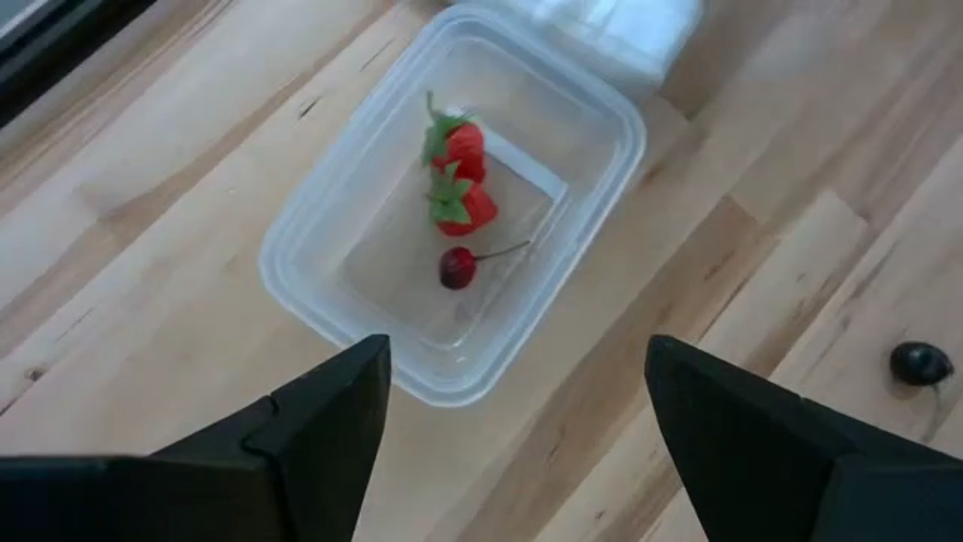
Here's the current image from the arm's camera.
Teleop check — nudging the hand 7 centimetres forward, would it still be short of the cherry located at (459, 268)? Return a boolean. true
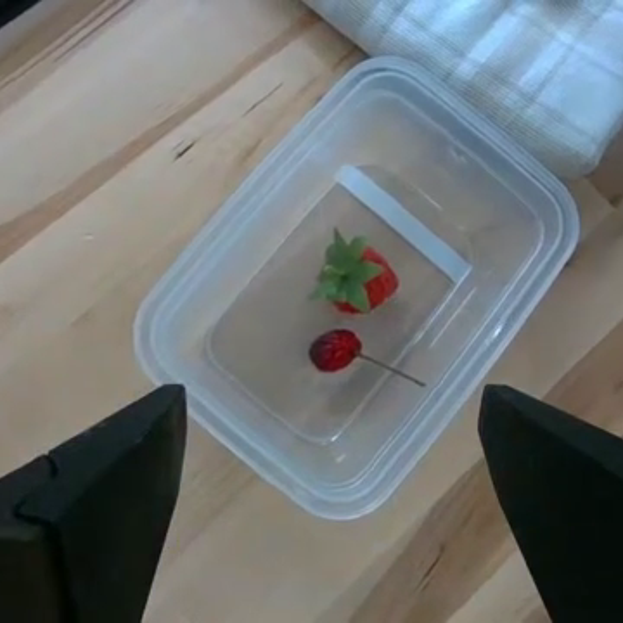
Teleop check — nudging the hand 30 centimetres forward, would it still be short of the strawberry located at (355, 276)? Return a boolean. false
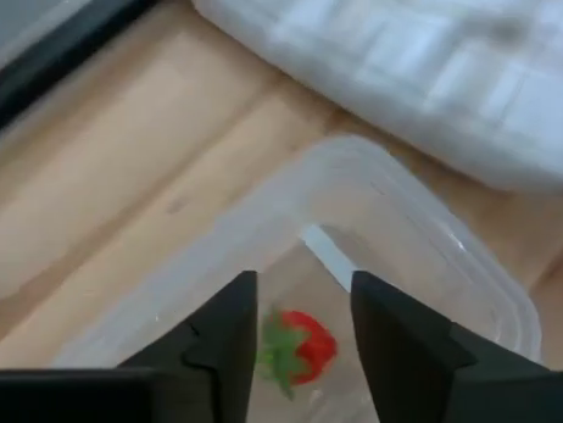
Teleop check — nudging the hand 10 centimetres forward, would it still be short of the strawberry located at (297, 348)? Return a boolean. false
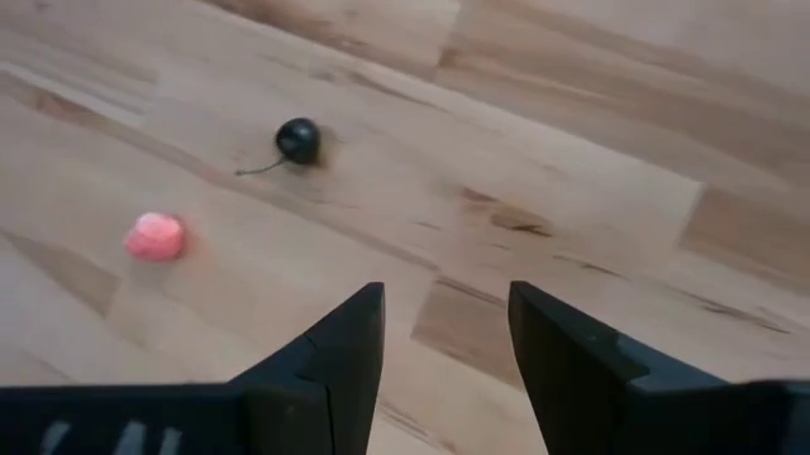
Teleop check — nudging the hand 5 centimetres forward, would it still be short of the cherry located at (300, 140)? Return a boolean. true
